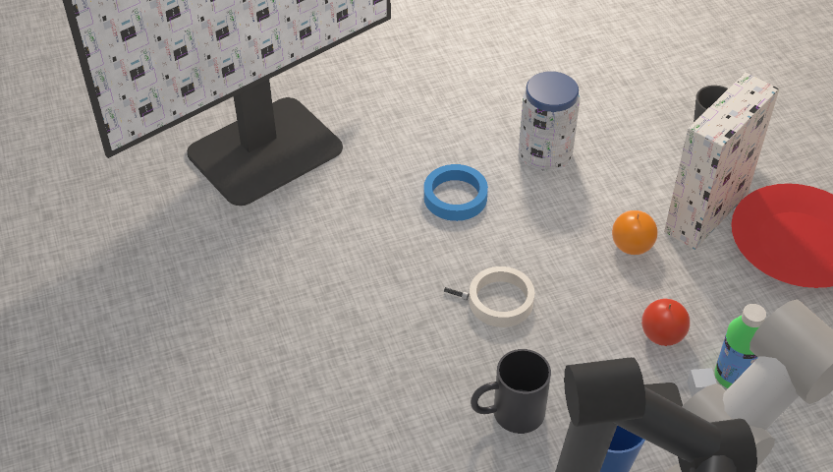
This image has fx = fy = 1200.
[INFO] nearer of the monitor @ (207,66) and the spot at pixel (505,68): monitor @ (207,66)
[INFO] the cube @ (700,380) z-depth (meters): 1.66
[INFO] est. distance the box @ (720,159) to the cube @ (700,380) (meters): 0.31
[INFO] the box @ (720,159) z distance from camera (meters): 1.71
